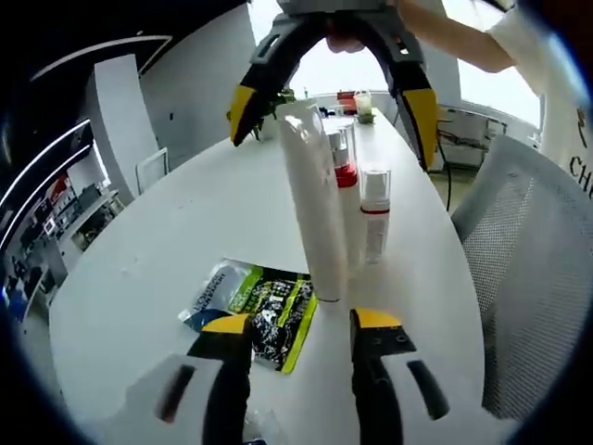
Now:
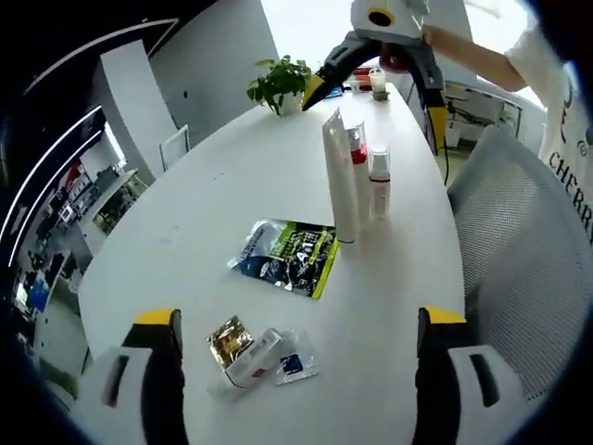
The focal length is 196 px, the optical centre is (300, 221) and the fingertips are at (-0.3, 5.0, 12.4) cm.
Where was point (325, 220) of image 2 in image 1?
[300, 266]
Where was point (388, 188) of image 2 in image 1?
[387, 222]
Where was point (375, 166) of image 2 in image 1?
[369, 191]
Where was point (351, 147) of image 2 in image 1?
[335, 162]
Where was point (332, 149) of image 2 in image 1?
[302, 160]
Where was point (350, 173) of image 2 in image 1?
[334, 202]
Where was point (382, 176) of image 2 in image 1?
[379, 205]
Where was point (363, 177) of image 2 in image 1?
[353, 207]
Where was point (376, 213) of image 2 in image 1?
[369, 256]
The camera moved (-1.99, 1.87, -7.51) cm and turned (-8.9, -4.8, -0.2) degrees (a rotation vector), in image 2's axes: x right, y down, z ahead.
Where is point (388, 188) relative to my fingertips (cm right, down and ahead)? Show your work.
Match in image 1: (387, 222)
Lens distortion: too large to triangulate
Depth by eye: about 24.6 cm
Right of the camera: about 12.0 cm
Down from the camera: about -4.5 cm
Offset = (right, down, depth) - fingertips = (12.0, -4.5, 24.6) - (-0.3, 5.0, 12.4) = (12.3, -9.5, 12.2) cm
Between the fingers? no
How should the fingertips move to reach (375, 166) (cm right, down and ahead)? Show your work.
Match in image 1: (369, 191)
Lens distortion: too large to triangulate
Depth by eye: about 22.9 cm
Right of the camera: about 9.5 cm
Down from the camera: about -7.0 cm
Offset = (right, down, depth) - fingertips = (9.5, -7.0, 22.9) - (-0.3, 5.0, 12.4) = (9.8, -12.0, 10.5) cm
Between the fingers? no
